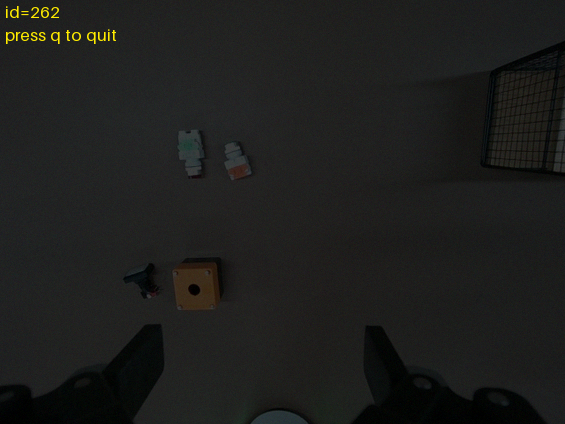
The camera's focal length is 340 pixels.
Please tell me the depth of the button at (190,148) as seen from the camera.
59 cm.
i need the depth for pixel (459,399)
11 cm.
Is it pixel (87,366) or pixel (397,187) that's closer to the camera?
Pixel (397,187).
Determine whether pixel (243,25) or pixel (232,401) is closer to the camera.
Pixel (243,25).
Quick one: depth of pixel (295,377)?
70 cm.
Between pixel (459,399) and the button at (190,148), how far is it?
55 cm.
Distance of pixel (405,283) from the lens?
64 cm.
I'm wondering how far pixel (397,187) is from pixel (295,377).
43 cm.
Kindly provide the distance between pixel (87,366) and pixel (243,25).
74 cm.
